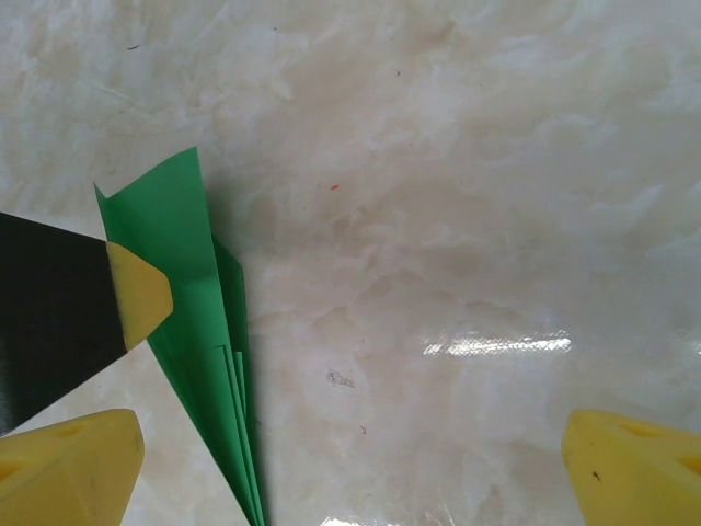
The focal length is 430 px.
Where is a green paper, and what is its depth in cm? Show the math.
Pixel: (157, 218)
Endpoints: (144, 175), (255, 466)
Apparent size = √((255 - 144)² + (466 - 175)²) = 311 px
Actual size ≈ 14.8 cm
Distance = focal length · actual size / apparent size = 430 · 14.8 / 311 = 20.5 cm
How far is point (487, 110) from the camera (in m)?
0.168
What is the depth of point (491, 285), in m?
0.158
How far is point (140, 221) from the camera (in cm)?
21.2
